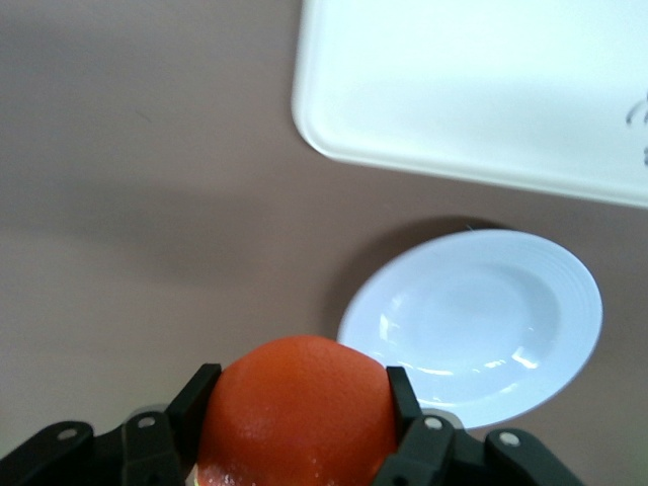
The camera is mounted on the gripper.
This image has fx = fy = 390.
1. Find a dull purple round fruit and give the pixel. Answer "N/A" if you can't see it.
N/A
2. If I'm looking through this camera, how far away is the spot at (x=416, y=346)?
It's 14.1 in away.
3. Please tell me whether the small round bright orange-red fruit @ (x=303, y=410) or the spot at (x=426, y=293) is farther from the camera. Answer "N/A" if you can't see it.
The spot at (x=426, y=293) is the more distant one.
